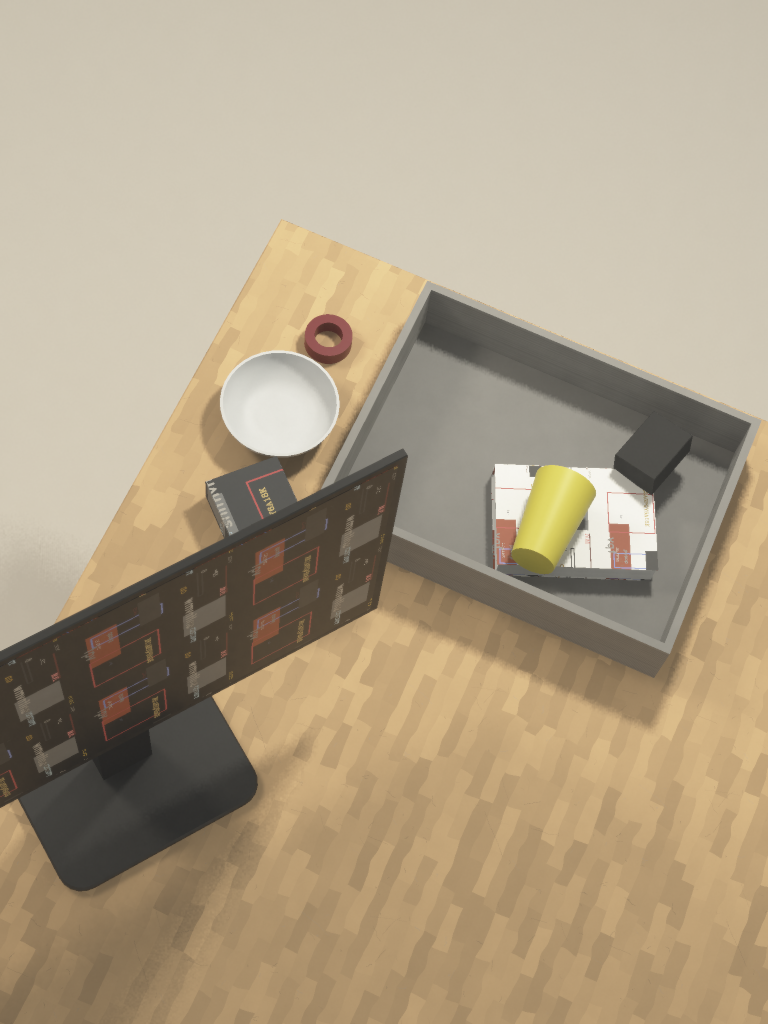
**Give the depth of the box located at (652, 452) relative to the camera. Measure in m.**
approx. 1.93m

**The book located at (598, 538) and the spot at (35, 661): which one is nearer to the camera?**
the spot at (35, 661)

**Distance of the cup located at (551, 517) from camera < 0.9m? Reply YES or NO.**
NO

